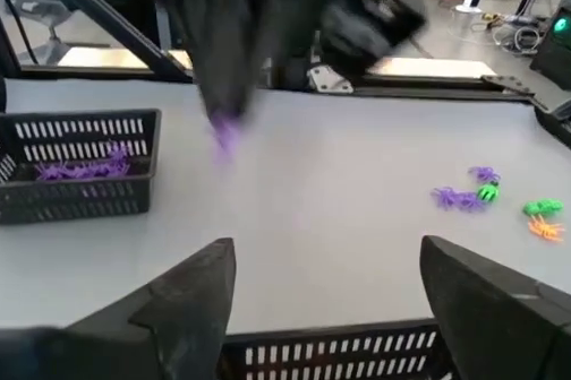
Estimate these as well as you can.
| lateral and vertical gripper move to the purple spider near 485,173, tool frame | 0.210 metres to the right; 0.069 metres down |
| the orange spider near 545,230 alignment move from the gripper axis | 0.239 metres to the right; 0.104 metres down |
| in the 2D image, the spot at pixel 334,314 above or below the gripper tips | below |
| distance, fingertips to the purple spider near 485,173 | 0.379 metres |
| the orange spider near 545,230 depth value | 0.362 metres |
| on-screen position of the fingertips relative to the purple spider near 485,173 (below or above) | below |
